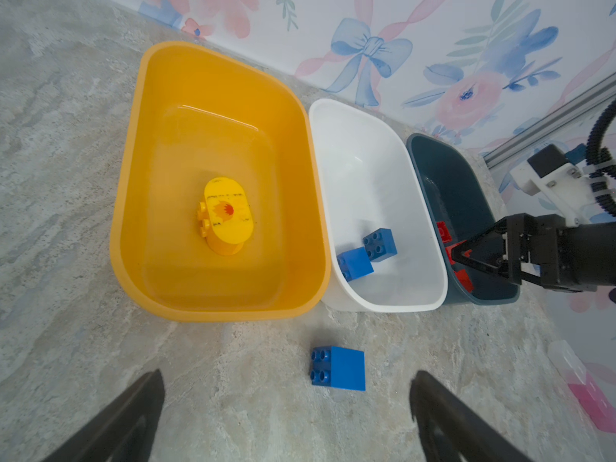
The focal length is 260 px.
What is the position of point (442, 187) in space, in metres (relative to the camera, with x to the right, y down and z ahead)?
(0.241, -0.073, 0.495)

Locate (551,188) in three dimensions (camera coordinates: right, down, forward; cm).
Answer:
(25.8, -4.2, 30.1)

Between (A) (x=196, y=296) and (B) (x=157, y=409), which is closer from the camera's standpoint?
(B) (x=157, y=409)

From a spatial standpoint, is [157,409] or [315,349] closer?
[157,409]

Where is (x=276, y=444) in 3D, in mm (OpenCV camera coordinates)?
(-27, 166, 210)

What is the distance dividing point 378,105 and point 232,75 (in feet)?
1.19

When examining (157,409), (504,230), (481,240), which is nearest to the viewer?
(157,409)

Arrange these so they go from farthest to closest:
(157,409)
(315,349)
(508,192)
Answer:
(508,192) → (315,349) → (157,409)

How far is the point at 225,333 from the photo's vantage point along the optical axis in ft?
0.73

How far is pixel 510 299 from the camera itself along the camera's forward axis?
1.191ft

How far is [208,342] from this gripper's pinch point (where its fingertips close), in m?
0.15

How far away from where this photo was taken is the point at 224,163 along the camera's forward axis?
0.29 meters

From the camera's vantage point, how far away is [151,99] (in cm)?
23.0

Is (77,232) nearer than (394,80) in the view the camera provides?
Yes

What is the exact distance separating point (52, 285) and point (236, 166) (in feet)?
0.62

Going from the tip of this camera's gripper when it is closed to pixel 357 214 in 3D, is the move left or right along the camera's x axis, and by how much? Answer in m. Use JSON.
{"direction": "right", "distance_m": 0.076}

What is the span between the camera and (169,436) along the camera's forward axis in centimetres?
17.5

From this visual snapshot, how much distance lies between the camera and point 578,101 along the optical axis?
0.62 metres

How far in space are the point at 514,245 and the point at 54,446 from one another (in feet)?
1.33

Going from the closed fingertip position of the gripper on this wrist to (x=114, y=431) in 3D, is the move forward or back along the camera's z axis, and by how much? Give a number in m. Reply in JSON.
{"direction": "back", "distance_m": 0.030}

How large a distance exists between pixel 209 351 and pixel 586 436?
62.0 cm

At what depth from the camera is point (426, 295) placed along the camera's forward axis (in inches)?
11.87

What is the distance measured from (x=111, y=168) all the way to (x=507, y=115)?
2.564ft

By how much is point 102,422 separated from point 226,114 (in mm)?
304

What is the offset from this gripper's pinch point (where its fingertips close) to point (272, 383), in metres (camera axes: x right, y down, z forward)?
(-0.024, 0.075, 0.134)

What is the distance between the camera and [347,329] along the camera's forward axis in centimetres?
29.1

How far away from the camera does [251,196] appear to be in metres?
0.29
